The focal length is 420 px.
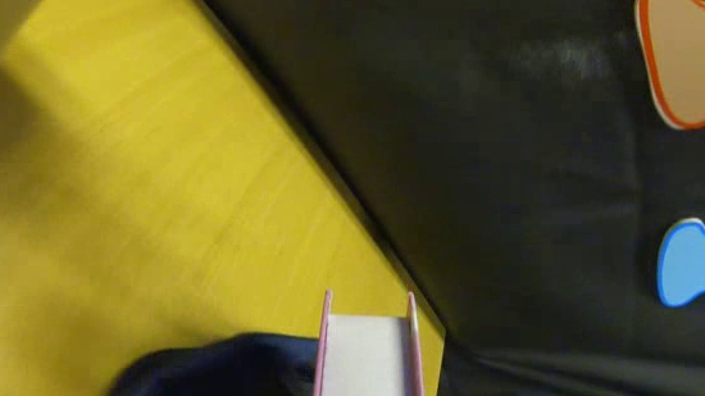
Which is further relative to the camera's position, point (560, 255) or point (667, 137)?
point (560, 255)

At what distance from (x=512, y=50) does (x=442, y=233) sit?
207 mm

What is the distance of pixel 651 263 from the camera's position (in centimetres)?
31.5

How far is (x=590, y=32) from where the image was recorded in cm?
20.4

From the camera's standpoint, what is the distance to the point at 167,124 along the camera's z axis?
0.932ft

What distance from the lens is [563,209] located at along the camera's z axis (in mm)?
311

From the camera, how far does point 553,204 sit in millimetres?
311

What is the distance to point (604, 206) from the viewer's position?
0.293 metres

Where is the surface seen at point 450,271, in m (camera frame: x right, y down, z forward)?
(0.102, 0.084, 0.411)

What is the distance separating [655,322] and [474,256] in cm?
24.8

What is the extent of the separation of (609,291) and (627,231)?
10.1 centimetres

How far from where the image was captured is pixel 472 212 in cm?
34.6

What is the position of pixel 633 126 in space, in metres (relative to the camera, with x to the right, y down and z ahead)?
(0.191, -0.072, 0.237)

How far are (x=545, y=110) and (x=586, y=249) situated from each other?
165mm

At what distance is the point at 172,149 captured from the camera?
283 mm

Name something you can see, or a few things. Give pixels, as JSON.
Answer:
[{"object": "yellow table", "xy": [95, 258]}]

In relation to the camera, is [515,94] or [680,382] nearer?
[515,94]

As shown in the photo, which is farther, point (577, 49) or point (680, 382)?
point (680, 382)
